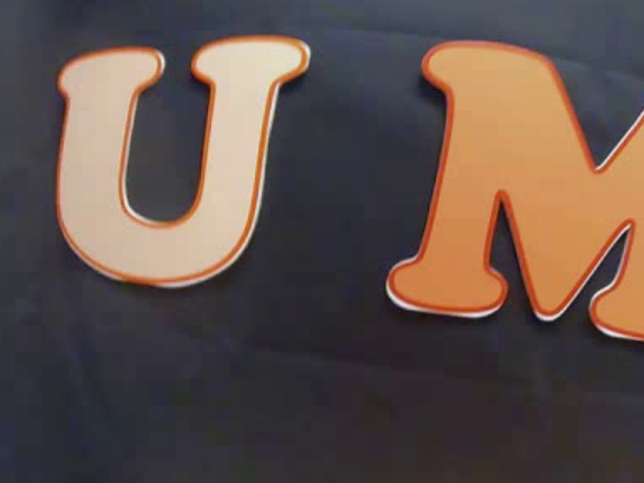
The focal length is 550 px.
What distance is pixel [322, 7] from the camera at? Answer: The camera is 55.0cm from pixel [322, 7].
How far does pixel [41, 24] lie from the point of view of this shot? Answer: Somewhere near 61.3cm.
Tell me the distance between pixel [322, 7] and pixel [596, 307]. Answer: Approximately 47.3cm.
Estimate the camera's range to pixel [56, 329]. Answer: Estimated at 61.2cm.
